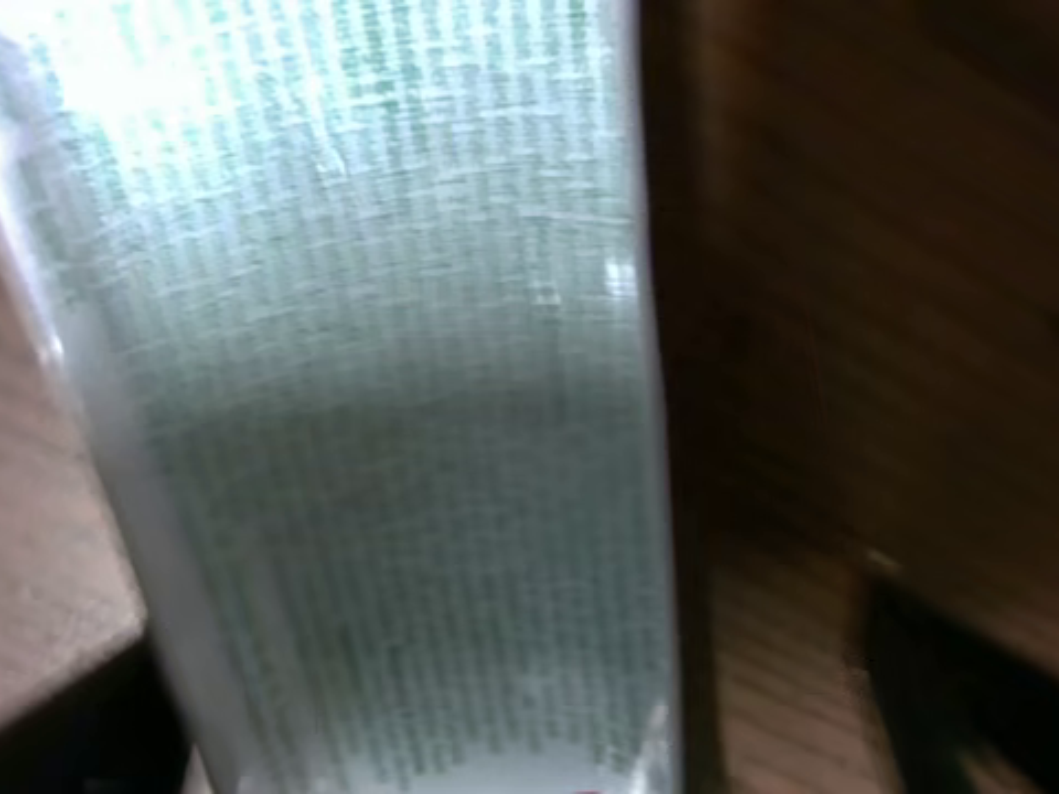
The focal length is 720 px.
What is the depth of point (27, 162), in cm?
7.2
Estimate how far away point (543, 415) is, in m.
0.083
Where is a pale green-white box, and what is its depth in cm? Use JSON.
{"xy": [369, 398], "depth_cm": 7.9}
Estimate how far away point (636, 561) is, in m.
0.092
